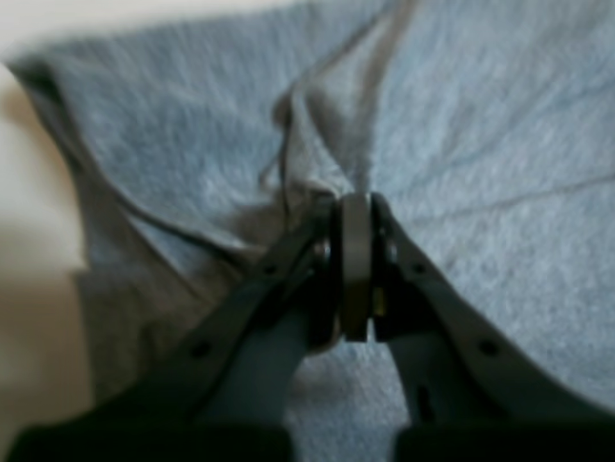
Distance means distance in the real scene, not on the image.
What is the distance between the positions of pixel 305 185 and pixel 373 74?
0.056m

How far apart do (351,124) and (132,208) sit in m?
0.086

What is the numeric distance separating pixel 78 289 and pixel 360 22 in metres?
0.156

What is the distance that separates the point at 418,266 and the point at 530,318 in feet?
0.327

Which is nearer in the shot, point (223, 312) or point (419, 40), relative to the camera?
point (223, 312)

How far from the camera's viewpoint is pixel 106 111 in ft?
0.453

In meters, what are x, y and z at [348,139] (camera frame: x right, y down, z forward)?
(0.016, -0.036, 0.137)

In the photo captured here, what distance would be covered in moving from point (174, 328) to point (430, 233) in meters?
0.105

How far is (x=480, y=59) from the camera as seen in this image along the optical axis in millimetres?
146

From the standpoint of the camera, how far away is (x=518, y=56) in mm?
146

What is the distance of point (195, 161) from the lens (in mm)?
137

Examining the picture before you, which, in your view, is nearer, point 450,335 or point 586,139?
point 450,335

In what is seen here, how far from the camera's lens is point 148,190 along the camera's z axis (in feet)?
0.435

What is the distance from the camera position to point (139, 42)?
0.144 m

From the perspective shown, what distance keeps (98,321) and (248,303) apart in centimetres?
9.5

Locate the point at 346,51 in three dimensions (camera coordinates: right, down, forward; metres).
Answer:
(0.017, -0.075, 0.144)

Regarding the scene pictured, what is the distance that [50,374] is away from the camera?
0.482 feet

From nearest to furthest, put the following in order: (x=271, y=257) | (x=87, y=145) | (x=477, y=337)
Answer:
(x=477, y=337), (x=271, y=257), (x=87, y=145)

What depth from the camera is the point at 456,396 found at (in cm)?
6.1

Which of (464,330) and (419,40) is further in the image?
(419,40)

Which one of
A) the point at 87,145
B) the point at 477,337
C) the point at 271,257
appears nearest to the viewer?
the point at 477,337

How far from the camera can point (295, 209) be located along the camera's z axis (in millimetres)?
131

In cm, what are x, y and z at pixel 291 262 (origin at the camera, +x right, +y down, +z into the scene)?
(-0.4, 0.8, 8.9)
